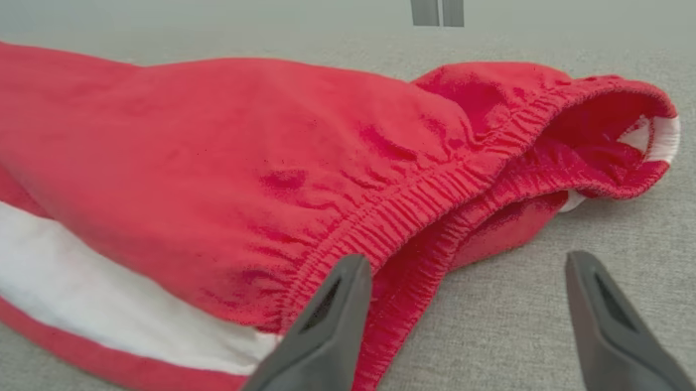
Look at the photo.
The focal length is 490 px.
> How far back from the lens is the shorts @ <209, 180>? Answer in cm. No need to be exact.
Depth: 18 cm.
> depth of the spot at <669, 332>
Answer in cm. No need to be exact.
Maybe 15 cm.
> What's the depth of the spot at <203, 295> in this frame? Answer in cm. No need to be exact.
The spot at <203, 295> sits about 16 cm away.
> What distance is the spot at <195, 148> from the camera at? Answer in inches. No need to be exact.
That's 8 in.
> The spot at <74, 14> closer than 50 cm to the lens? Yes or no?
No.
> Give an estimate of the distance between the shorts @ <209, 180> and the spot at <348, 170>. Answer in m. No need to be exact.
Looks like 0.05 m.
